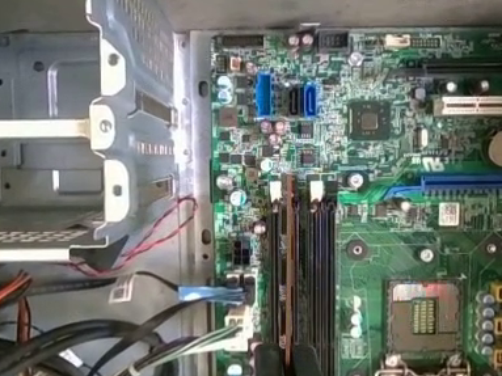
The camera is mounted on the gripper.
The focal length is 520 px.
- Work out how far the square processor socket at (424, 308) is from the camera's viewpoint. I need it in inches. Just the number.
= 11.5
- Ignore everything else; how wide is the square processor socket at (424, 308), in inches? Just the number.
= 1.6
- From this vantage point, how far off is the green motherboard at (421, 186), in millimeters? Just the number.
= 285
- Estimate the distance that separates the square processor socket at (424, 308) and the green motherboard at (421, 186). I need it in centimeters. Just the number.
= 6.9
